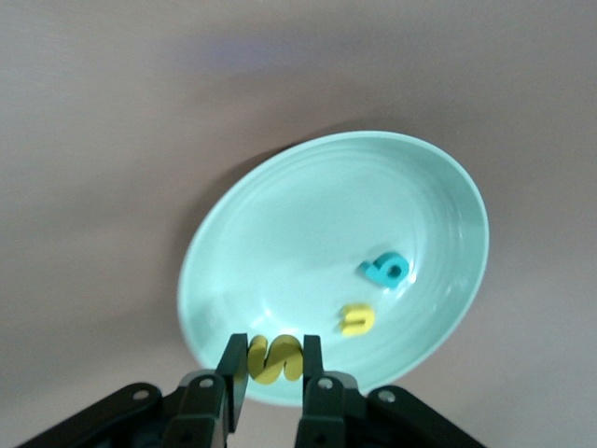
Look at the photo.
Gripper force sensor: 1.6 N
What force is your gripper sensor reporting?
My gripper force sensor reports 1.6 N.
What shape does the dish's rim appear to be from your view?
The rim looks oval from this view.
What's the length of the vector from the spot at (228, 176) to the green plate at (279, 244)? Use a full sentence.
Going straight from the spot at (228, 176) to the green plate at (279, 244) covers 5.3 centimeters.
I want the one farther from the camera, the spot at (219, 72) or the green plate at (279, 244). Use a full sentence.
Measured from the camera, the farther of the spot at (219, 72) and the green plate at (279, 244) is the green plate at (279, 244).
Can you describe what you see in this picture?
Two black gripper fingers hold a yellow, curvy letter-like piece near the edge of a light turquoise dish, which has a small blue piece and a small yellow piece in it, on a plain greyish surface.
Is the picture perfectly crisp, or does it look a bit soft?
It looks a bit soft, without crisp fine detail.
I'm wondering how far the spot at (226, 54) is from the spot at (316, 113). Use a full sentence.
As the crow flies, the spot at (316, 113) to the spot at (226, 54) is 5.5 centimeters.
